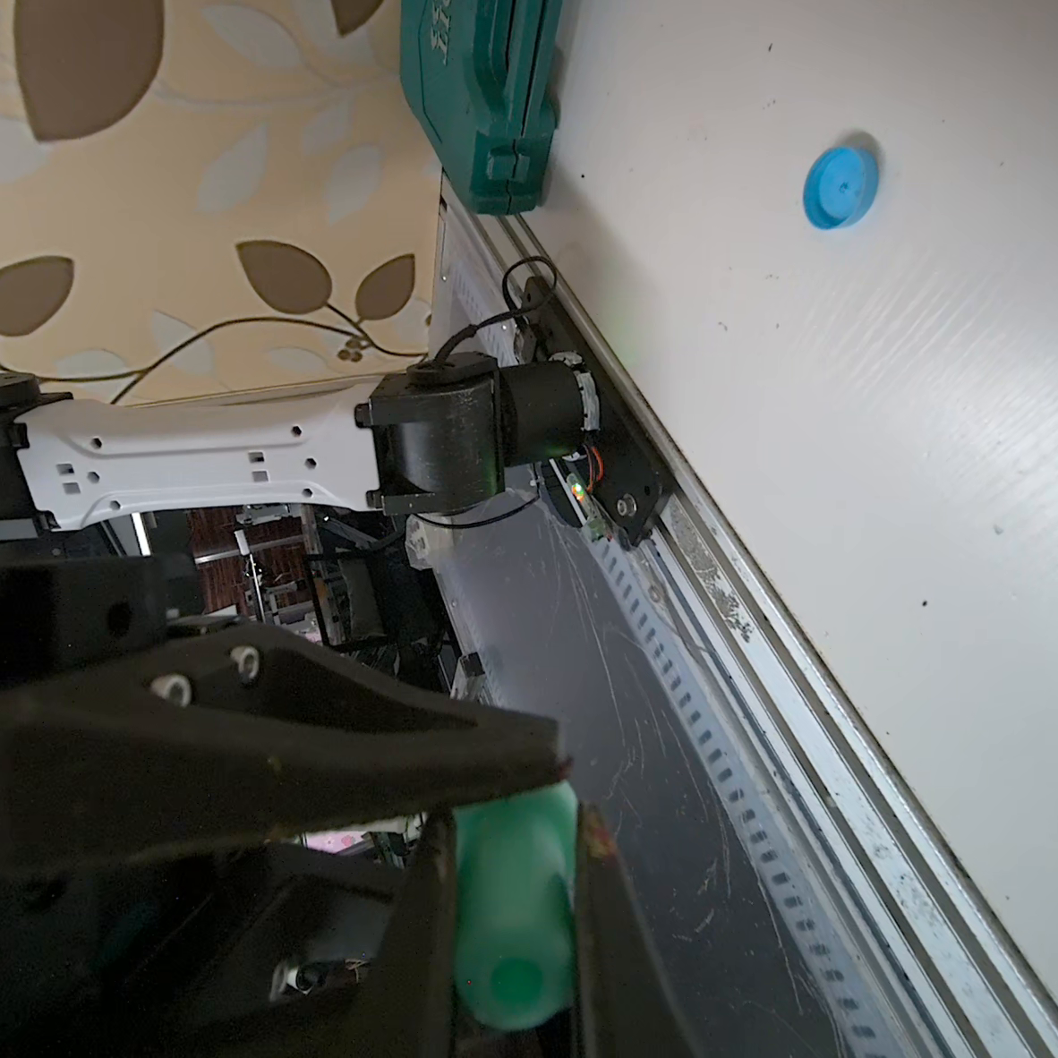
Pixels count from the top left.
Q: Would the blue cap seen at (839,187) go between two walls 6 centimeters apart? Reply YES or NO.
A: YES
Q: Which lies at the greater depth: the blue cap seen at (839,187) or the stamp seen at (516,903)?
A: The blue cap
